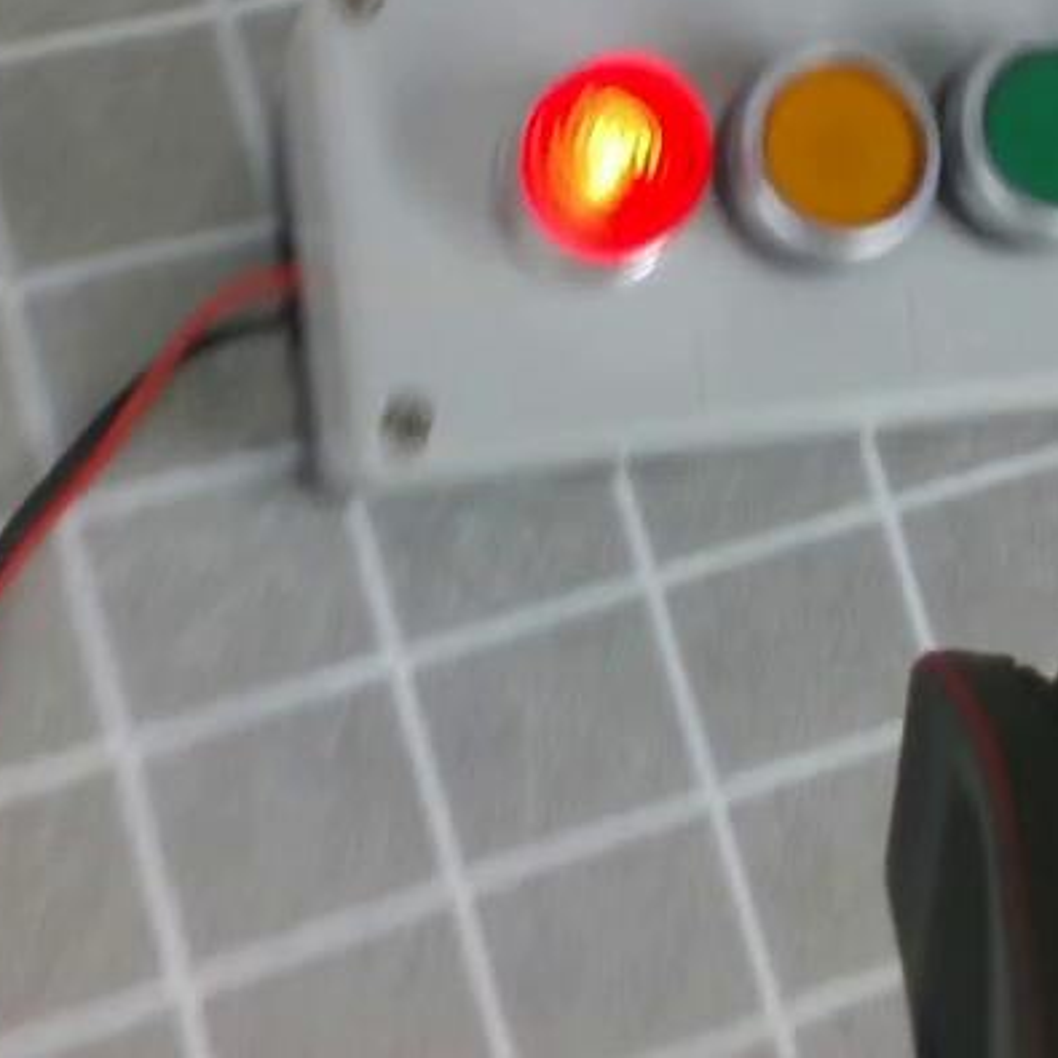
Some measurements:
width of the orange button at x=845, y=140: 22 mm
